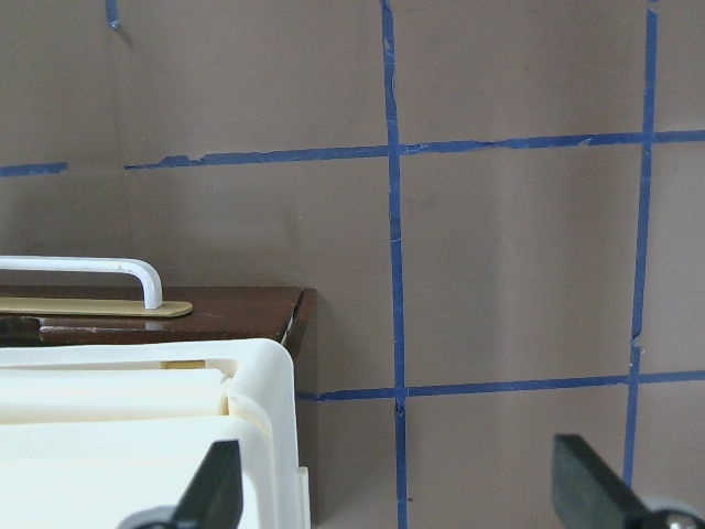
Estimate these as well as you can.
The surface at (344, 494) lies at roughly 0.536 metres from the camera.
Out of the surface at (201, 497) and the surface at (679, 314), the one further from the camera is the surface at (679, 314).
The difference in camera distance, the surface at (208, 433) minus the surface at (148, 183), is -0.272 metres.
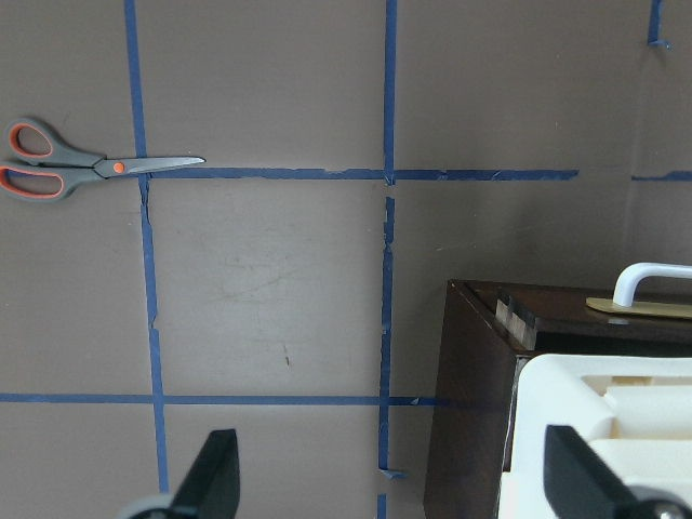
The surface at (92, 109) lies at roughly 0.477 metres from the camera.
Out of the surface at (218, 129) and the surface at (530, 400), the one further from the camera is the surface at (218, 129).
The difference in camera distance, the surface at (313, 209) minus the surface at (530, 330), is 0.172 metres.
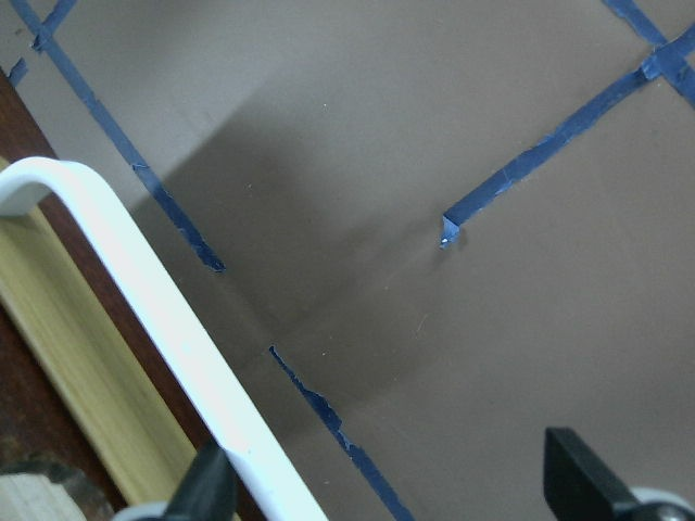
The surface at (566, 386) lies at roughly 0.249 metres from the camera.
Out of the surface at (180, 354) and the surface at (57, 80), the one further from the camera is the surface at (57, 80).
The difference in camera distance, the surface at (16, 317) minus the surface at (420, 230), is -0.112 metres.
